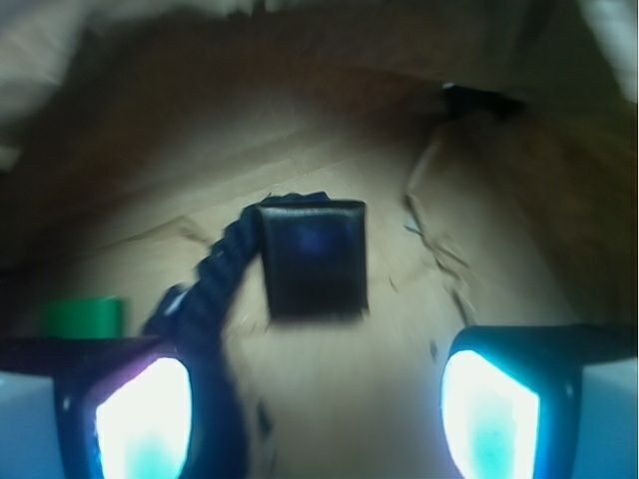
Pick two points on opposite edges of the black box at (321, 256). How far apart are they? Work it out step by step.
Actual span ≈ 4.2 cm
Endpoints: (262, 258), (366, 256)
Span in the image = √((366 − 262)² + (258 − 256)²) = 104 px
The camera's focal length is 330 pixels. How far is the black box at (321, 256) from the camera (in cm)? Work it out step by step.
Distance = focal length × actual span / span in the image = 330 × 4.2 / 104 = 13.3 cm
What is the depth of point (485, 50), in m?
0.103
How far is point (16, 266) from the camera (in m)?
0.140
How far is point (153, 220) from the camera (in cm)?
15.1
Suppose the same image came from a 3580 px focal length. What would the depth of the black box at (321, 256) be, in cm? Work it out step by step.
Distance = focal length × actual span / span in the image = 3580 × 4.2 / 104 = 144.6 cm
